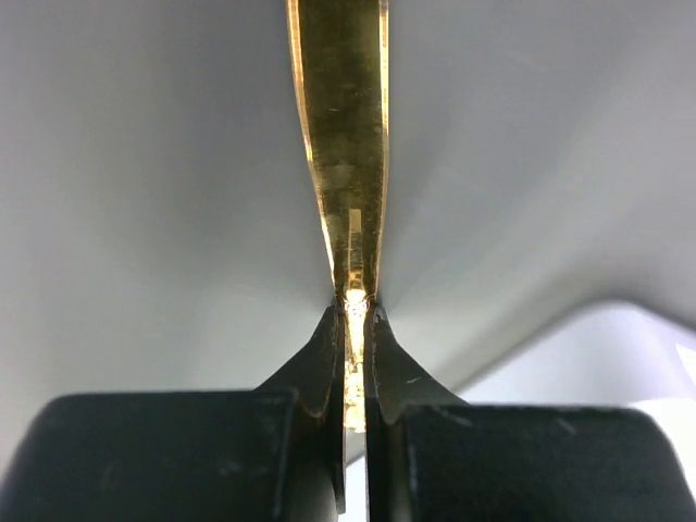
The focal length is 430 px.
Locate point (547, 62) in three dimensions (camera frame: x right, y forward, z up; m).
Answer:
(0.041, 0.089, 0.042)

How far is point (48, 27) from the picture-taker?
8.4 centimetres

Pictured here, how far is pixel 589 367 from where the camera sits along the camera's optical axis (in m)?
0.145

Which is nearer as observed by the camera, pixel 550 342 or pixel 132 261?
pixel 132 261

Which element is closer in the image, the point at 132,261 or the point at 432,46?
the point at 432,46

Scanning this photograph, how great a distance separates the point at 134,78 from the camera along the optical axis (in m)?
0.092

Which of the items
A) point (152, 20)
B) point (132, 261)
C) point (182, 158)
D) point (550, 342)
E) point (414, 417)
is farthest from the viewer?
point (550, 342)

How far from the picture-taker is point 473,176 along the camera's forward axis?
0.109 metres

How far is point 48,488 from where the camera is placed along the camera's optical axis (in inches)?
1.18

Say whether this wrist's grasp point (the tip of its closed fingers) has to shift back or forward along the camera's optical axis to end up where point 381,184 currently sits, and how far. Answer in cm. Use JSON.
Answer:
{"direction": "back", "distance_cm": 4.2}

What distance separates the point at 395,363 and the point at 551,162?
64mm

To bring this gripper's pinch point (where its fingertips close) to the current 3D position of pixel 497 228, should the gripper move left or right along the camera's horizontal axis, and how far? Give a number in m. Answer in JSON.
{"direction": "right", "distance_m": 0.040}

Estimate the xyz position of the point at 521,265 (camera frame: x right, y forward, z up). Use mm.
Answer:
(53, 133, -1)

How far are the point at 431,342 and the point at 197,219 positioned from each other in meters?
0.096

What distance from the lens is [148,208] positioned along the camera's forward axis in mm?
117

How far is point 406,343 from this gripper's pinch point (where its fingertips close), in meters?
0.027

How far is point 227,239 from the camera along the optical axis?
4.95 inches

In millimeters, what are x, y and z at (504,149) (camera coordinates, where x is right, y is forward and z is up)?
(37, 103, 27)

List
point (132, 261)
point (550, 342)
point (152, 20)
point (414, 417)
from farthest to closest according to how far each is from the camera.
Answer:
point (550, 342)
point (132, 261)
point (152, 20)
point (414, 417)

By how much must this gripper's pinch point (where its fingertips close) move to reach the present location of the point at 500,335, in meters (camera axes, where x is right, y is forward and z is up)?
(0.054, 0.010, -0.009)

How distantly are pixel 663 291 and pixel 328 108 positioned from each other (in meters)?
0.127

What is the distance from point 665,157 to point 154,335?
0.174 metres

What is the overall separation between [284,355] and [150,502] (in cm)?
14.5

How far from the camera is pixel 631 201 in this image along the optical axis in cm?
11.4

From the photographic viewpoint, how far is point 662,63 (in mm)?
88

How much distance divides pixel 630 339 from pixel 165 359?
17.5 centimetres

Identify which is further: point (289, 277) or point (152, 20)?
point (289, 277)
